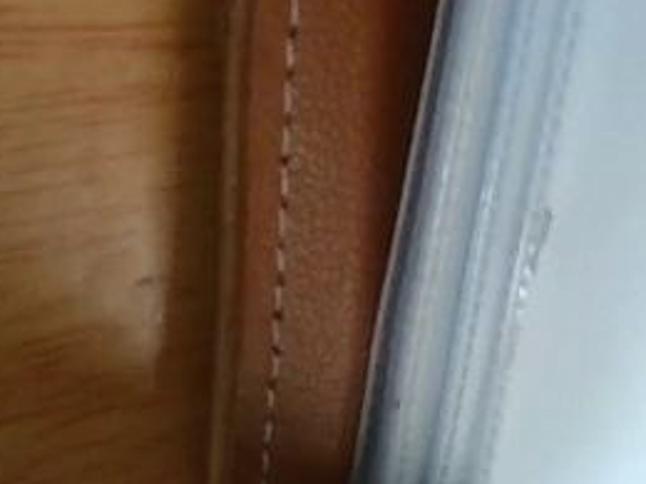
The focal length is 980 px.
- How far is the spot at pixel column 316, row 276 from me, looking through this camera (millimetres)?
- ~77 mm
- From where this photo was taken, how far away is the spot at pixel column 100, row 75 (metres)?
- ~0.066 m
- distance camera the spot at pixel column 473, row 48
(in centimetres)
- ~7.2 cm
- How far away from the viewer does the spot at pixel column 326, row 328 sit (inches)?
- ~3.1 in
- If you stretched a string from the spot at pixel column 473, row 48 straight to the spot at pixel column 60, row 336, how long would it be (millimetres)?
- ~36 mm
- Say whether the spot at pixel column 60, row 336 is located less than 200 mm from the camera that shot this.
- Yes
